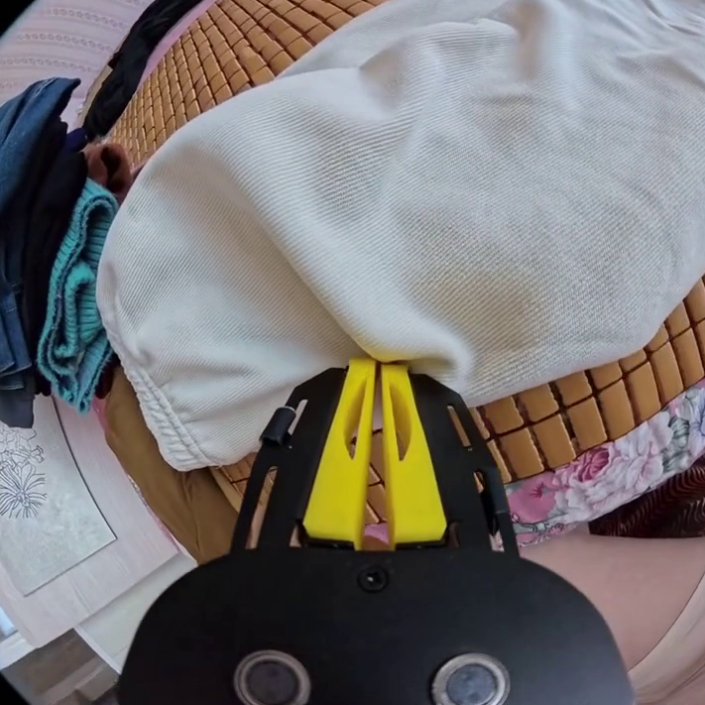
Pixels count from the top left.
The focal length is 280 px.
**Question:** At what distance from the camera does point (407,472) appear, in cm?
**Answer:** 7 cm.

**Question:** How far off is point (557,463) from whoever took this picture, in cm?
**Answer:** 15 cm.

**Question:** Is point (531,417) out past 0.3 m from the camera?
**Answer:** No.

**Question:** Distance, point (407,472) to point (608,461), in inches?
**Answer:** 7 in.

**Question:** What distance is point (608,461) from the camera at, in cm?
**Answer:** 13 cm.

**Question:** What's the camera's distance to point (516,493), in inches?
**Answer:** 7 in.

